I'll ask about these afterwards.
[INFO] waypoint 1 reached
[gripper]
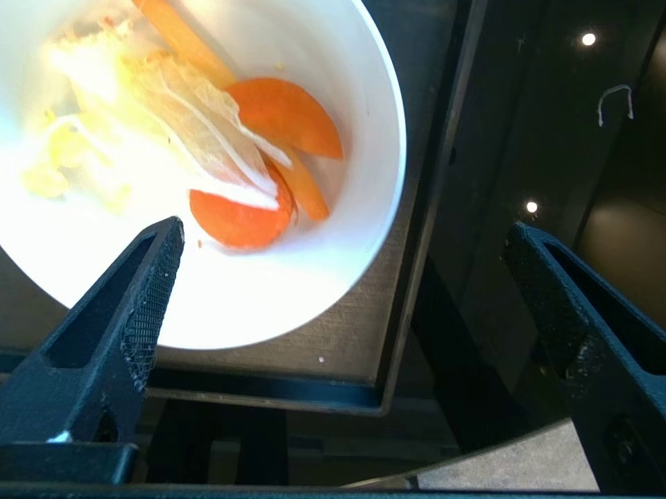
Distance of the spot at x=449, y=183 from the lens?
6.6 inches

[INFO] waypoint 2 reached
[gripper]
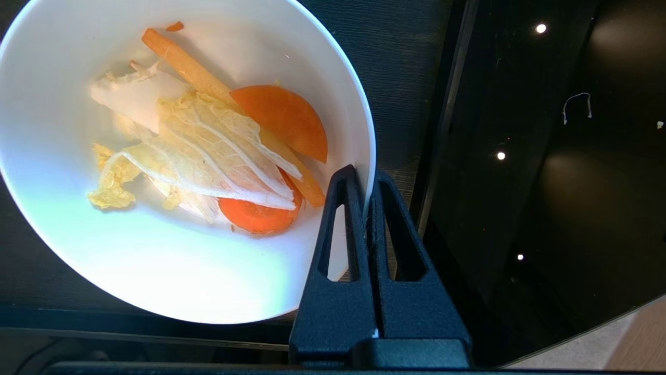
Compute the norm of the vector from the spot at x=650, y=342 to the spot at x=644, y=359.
2.4 inches

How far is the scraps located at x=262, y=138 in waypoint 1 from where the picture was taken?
5.9 inches

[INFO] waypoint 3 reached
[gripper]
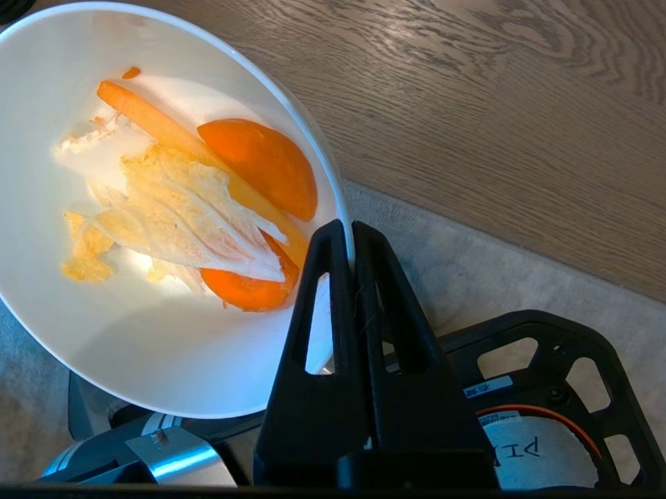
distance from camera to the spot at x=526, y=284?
30.4 inches

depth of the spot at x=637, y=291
30.0 inches

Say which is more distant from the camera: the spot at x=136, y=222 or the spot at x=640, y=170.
the spot at x=640, y=170

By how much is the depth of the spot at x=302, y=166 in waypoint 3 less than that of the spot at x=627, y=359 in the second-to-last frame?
26.8 inches

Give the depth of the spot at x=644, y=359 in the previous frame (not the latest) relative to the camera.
32.3 inches

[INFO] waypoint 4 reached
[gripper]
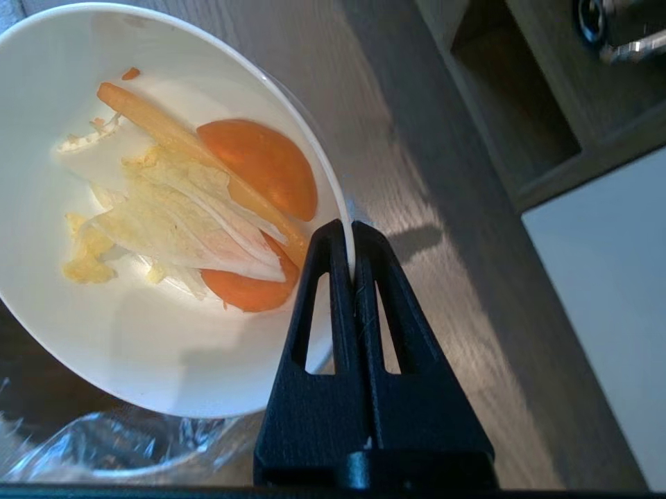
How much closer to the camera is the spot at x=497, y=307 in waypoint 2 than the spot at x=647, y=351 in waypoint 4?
5.0 inches

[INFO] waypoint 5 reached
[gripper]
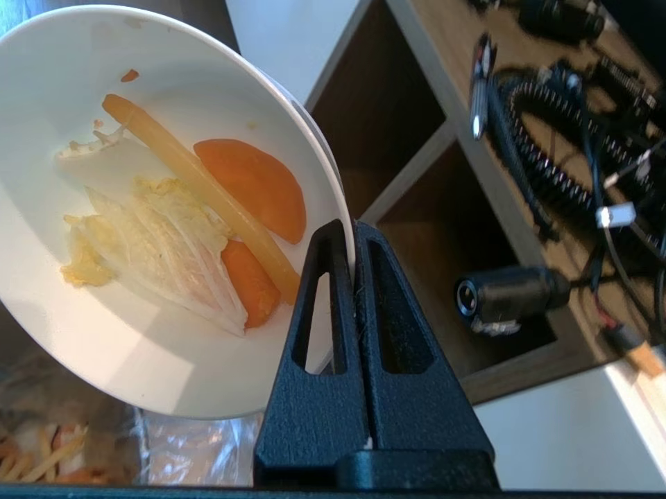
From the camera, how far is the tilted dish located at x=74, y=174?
5.9 inches

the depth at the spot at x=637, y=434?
9.7 inches

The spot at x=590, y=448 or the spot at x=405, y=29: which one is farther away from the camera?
the spot at x=405, y=29

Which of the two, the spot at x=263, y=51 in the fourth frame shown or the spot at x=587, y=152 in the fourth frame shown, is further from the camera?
the spot at x=263, y=51 in the fourth frame shown

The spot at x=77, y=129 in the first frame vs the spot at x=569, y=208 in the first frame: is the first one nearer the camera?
yes

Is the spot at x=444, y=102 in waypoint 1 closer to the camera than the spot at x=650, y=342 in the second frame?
yes

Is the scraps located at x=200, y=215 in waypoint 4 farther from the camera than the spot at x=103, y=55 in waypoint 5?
yes

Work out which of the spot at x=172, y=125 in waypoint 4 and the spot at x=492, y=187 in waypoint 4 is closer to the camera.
the spot at x=172, y=125 in waypoint 4

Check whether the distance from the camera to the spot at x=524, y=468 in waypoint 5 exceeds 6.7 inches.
yes

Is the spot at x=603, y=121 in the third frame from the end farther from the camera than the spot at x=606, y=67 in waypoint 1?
yes

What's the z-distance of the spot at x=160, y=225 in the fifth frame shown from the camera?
6.1 inches

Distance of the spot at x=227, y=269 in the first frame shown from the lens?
6.4 inches

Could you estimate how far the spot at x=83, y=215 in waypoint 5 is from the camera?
6.1 inches

